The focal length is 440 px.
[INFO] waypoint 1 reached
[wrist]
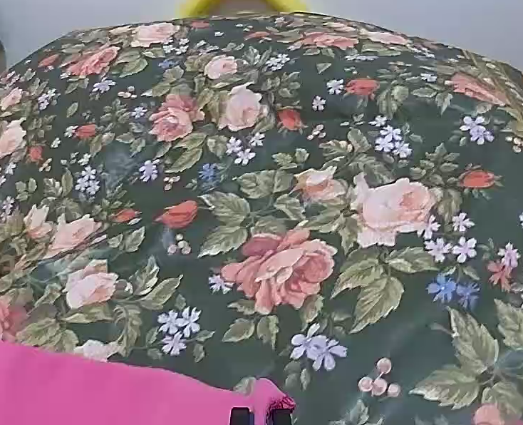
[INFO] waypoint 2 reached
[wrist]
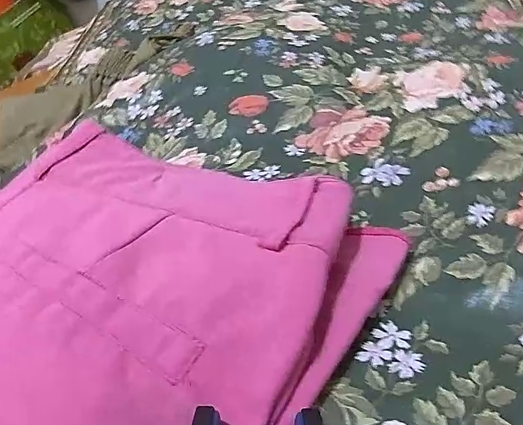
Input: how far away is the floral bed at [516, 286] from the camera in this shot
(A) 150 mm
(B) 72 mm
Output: (A)
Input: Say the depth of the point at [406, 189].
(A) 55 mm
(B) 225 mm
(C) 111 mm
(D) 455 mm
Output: (B)
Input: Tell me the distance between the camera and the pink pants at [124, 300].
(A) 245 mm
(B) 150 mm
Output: (B)
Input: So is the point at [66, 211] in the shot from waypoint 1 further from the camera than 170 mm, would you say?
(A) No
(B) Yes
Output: (B)
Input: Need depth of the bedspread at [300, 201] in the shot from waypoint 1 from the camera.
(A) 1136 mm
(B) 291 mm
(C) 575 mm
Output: (B)
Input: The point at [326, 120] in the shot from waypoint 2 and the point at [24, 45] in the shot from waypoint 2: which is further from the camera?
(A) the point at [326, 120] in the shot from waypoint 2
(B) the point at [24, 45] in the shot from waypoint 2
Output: (B)
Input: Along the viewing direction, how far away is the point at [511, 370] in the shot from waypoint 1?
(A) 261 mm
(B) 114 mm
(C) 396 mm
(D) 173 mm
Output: (D)
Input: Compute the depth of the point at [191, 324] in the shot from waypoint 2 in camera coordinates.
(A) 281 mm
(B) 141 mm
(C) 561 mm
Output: (B)
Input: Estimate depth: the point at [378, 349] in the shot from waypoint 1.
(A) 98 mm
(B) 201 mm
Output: (B)
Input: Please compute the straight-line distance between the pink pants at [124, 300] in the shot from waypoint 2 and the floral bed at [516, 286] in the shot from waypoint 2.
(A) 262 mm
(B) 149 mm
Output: (B)
